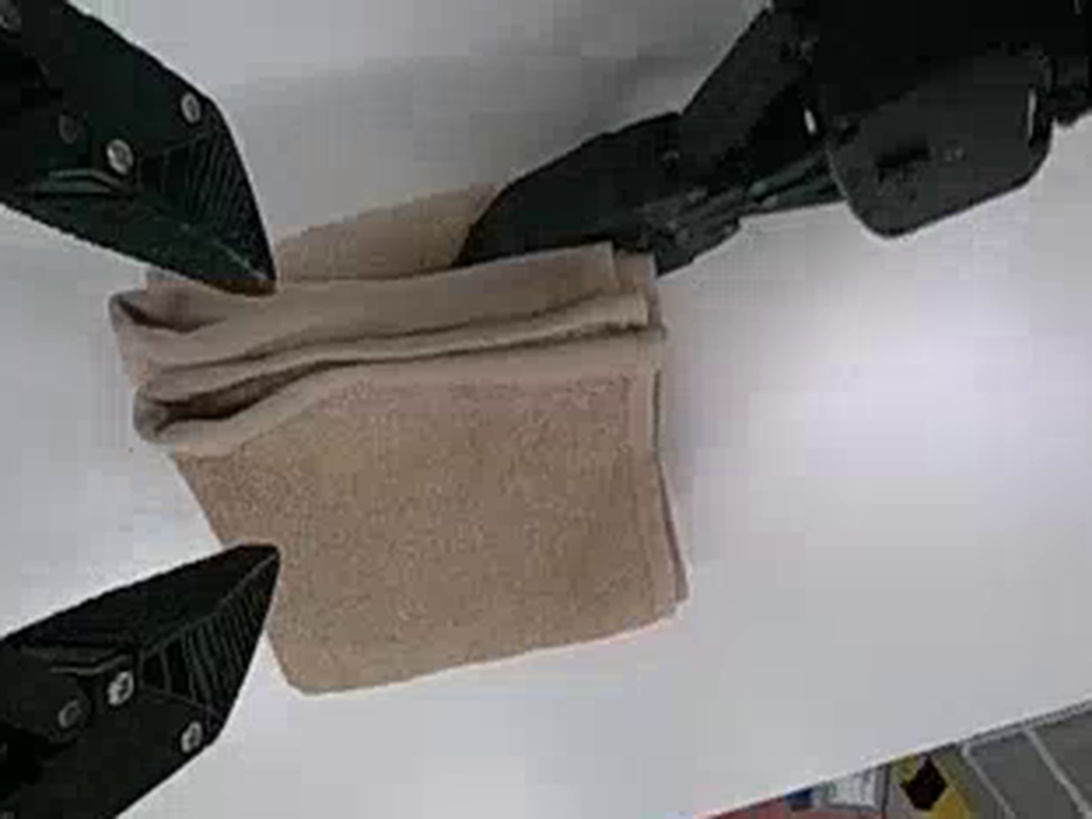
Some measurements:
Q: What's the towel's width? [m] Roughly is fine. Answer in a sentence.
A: Edge to edge, the towel spans 0.17 m.
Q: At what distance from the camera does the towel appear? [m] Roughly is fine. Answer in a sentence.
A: The towel is at a depth of 0.26 m.
